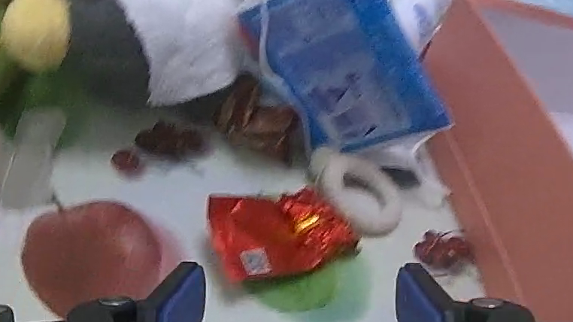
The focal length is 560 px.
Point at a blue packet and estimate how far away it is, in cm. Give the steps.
Position in the image: (334, 50)
Edges: (282, 96), (403, 33)
Size in the image = sqrt((403 - 282)**2 + (96 - 33)**2) = 136 px
Actual size ~ 9.1 cm
Depth = focal length * actual size / size in the image = 560 * 9.1 / 136 = 37.5 cm
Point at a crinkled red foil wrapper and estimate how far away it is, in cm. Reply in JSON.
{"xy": [292, 234], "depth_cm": 35.6}
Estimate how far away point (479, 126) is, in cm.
41.6
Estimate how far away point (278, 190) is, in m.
0.40
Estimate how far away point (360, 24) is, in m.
0.35
